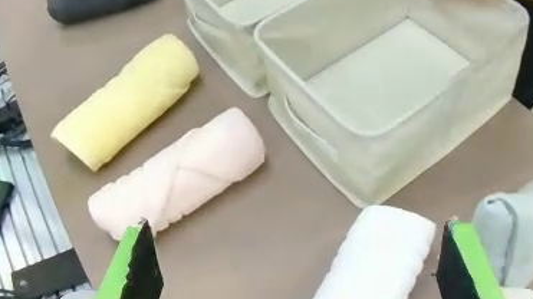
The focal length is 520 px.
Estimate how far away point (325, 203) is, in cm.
61.9
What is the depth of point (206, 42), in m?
0.793
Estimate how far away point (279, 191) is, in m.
0.637
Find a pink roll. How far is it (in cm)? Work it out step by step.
Pixel: (219, 154)
Opposite edges: (102, 228), (255, 129)
Span in the image = √((255 - 102)² + (228 - 129)²) = 182 px
True span ≈ 21.5 cm
Distance from the camera = focal length · true span / span in the image = 520 · 21.5 / 182 = 61.4 cm
